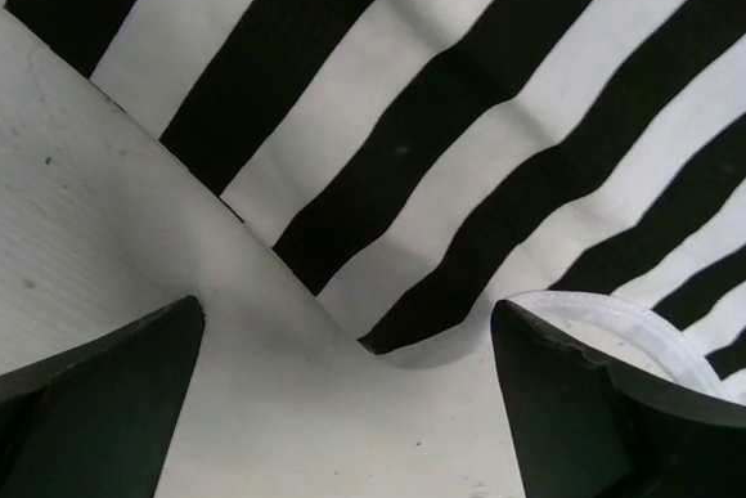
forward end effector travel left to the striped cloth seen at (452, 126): 2.7 cm
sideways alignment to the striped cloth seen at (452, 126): right by 2.9 cm
